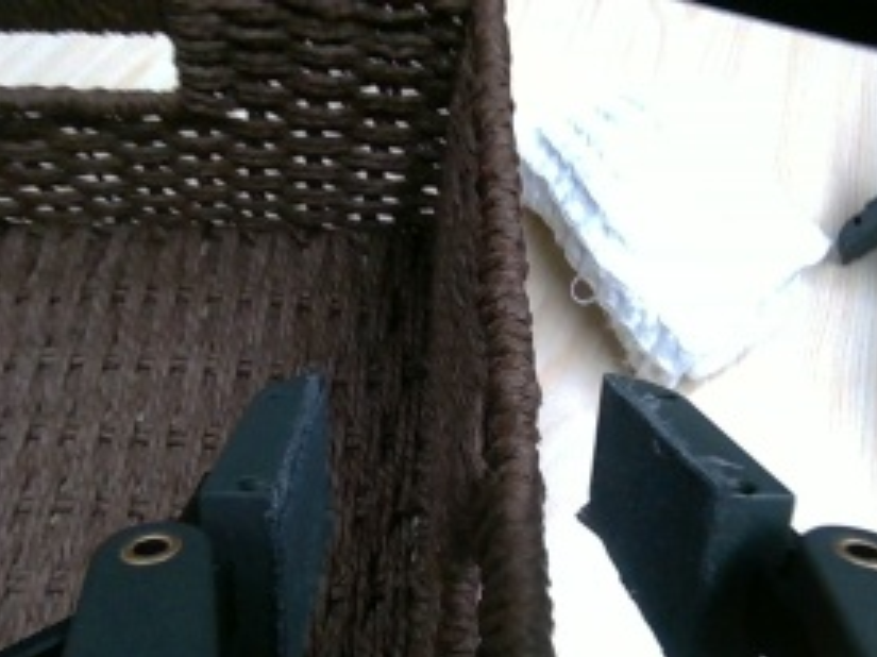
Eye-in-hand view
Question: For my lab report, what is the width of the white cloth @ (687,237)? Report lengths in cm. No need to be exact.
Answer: 7

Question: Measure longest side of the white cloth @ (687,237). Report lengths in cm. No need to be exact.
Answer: 10

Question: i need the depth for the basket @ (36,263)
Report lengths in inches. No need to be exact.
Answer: 11

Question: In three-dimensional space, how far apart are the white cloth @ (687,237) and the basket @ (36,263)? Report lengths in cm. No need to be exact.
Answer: 24

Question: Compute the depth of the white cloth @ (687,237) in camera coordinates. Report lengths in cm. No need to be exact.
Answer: 24

